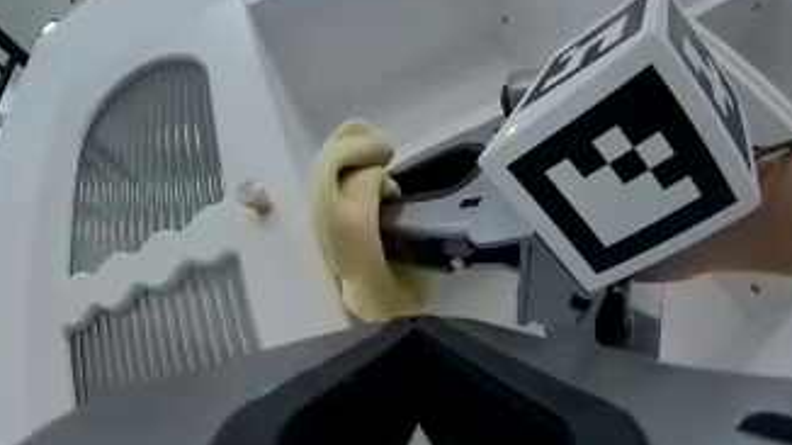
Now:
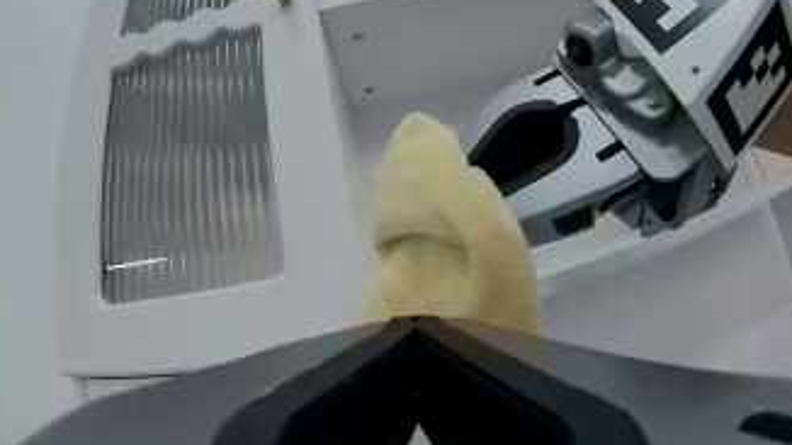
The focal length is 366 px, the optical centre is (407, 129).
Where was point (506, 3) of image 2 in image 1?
hidden
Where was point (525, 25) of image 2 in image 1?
hidden
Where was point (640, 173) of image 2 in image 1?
moved
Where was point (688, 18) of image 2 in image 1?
moved
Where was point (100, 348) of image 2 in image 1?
out of view
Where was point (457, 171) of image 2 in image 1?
moved
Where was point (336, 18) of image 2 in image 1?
hidden
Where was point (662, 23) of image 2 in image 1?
moved
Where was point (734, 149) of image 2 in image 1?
moved
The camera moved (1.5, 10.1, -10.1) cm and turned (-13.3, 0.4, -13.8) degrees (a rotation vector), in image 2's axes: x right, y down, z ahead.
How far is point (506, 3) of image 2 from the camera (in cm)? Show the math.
Same point in image 1: hidden, so can't triangulate
Depth by eye ~ 42.9 cm
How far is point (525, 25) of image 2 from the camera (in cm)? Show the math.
Same point in image 1: hidden, so can't triangulate
Depth by eye ~ 48.1 cm
